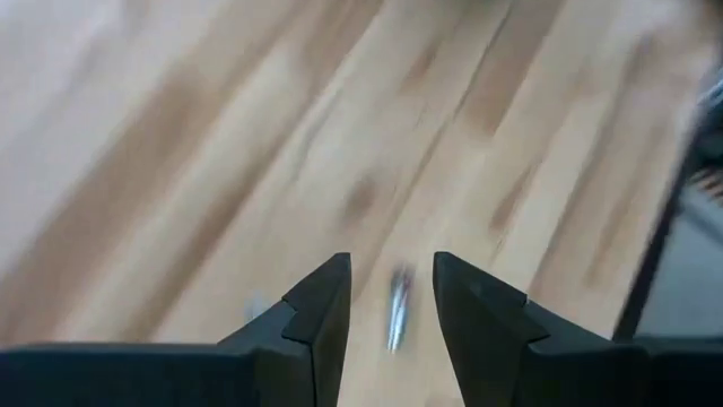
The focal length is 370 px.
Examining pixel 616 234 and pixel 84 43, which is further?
pixel 616 234

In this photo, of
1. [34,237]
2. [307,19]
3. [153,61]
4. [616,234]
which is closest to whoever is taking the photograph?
[34,237]

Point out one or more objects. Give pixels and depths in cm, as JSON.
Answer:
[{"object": "small silvery cylindrical battery", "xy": [398, 313], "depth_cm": 26.3}]

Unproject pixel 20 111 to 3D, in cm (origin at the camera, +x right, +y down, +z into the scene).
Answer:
(-20.0, -5.5, 21.1)

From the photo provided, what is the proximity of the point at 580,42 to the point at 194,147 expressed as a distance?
35.0 cm

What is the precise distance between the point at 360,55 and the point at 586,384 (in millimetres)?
269

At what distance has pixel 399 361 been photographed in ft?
0.852

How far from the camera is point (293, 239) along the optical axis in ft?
0.814

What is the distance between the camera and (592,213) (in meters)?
0.323

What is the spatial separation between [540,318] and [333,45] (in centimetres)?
25.3

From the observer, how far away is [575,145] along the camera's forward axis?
1.070ft

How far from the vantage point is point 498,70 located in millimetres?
311

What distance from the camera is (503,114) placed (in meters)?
0.307

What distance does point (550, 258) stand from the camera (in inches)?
12.01

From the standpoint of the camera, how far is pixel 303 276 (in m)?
0.247

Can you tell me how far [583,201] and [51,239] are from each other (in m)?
0.392

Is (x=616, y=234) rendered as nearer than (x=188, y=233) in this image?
No

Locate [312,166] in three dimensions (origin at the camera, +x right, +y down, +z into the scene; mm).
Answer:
(-36, -28, 257)
